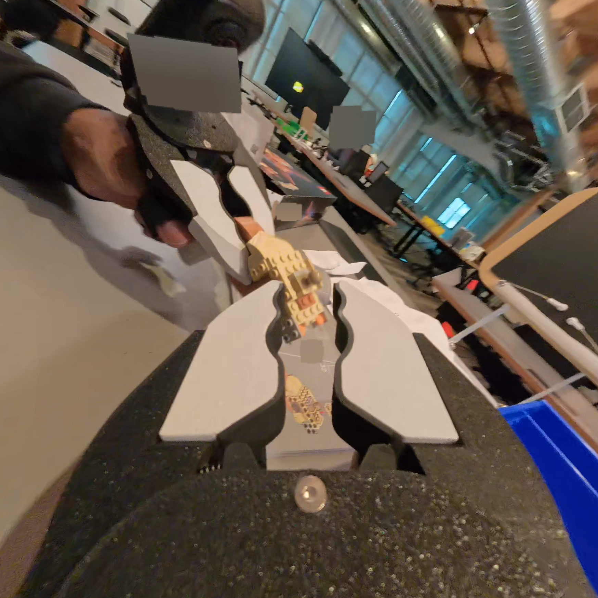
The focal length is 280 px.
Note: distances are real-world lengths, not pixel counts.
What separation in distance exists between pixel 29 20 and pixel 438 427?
2.45 m

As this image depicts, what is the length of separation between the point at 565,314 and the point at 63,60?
100.1cm

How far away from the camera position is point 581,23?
2.68 m

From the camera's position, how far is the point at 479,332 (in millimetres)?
1463

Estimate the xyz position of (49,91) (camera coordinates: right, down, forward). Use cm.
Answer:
(-19.5, -16.2, 22.8)

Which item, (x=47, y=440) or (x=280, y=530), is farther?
(x=47, y=440)

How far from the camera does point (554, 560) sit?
43mm

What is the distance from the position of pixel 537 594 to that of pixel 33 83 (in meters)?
0.38

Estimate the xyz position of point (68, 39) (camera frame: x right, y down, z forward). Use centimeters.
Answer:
(-156.8, -177.1, 198.9)

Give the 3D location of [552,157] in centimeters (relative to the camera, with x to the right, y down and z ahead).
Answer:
(397.8, -220.6, 419.5)

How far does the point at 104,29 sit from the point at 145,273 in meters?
1.90

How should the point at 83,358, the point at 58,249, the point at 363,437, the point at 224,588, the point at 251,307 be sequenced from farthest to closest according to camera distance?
the point at 58,249 → the point at 83,358 → the point at 251,307 → the point at 363,437 → the point at 224,588

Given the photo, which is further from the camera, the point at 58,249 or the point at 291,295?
the point at 58,249

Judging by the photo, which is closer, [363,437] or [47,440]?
[363,437]

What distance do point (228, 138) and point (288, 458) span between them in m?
0.25

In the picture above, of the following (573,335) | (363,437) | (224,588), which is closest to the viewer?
(224,588)

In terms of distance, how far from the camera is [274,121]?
148.48 inches

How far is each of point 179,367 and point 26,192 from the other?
0.30 metres

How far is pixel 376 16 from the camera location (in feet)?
15.10

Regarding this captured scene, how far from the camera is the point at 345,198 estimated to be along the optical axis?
2635 millimetres

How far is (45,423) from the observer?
147mm

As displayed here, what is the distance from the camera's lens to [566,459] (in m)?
0.28

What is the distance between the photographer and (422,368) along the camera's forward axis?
0.08 m
